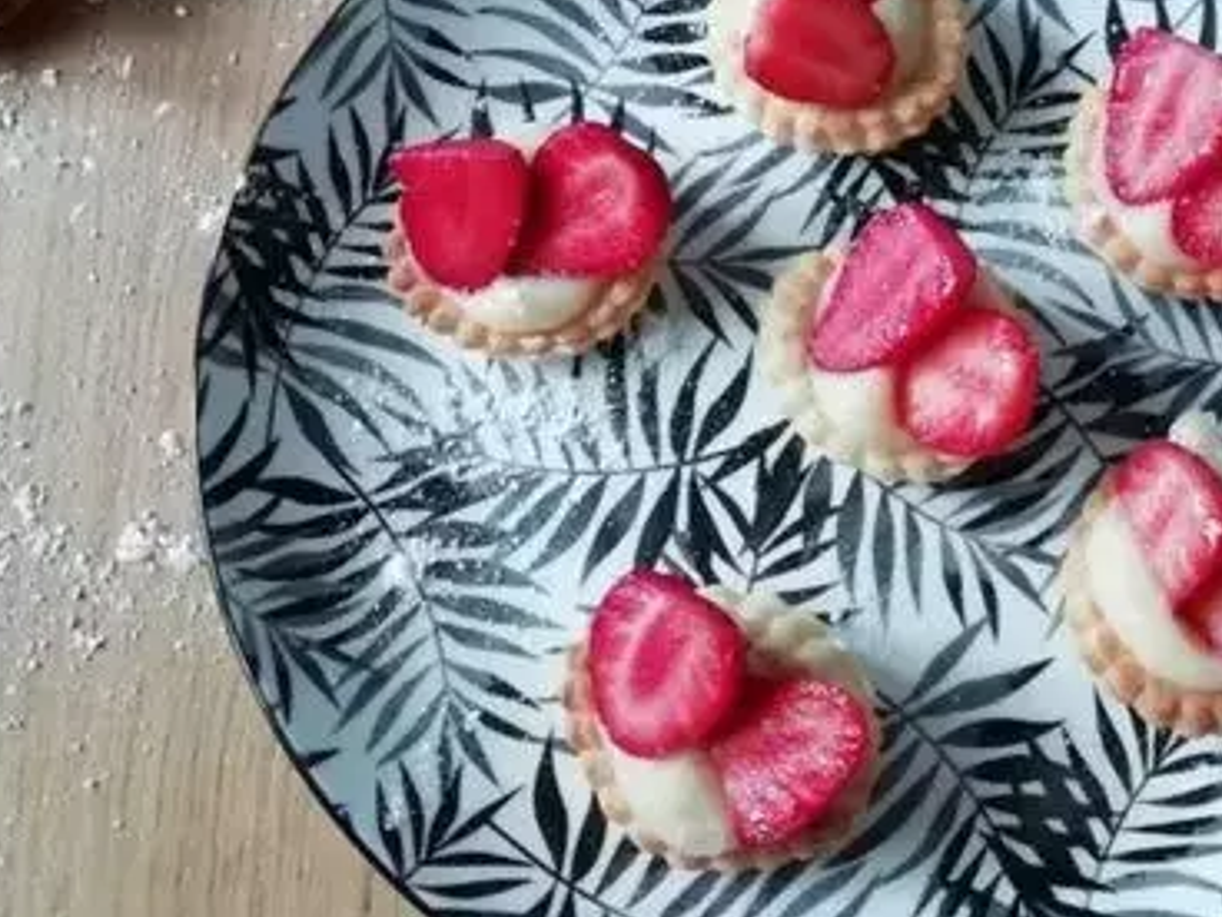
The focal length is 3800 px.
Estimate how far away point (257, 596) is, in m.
0.752
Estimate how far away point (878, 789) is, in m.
0.737
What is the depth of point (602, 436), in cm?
77.5
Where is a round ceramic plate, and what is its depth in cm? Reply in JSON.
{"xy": [698, 463], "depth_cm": 77.1}
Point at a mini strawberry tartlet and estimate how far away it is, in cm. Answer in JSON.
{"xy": [1207, 583], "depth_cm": 72.3}
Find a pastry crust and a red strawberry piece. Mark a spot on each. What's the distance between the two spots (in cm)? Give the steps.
Pastry crust: at (765, 656), depth: about 73.8 cm
Red strawberry piece: at (662, 666), depth: about 72.2 cm
Difference in the image plane: about 1.9 cm
Depth difference = 73.8 - 72.2 = 1.6 cm
Total distance = sqrt(difference in the image plane^2 + depth difference^2) = sqrt(1.9^2 + 1.6^2) = 2.5 cm
